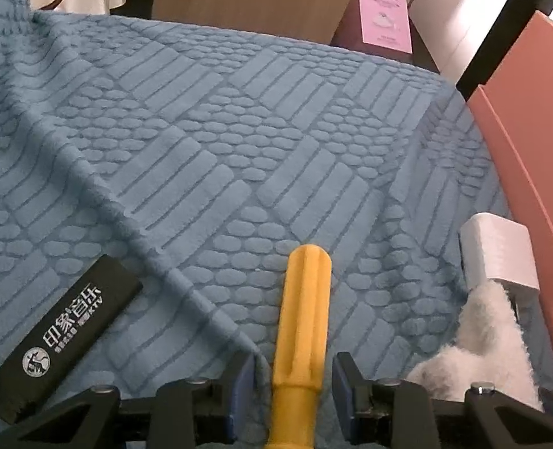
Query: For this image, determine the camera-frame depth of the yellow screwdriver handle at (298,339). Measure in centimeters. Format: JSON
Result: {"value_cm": 15.7}
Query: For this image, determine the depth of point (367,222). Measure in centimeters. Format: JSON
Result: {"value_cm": 23.1}
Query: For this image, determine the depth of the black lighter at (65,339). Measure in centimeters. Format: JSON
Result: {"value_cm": 15.1}
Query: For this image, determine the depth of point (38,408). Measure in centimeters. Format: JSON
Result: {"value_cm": 13.6}
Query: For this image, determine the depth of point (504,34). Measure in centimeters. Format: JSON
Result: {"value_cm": 30.9}
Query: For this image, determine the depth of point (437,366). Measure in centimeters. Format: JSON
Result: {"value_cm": 15.1}
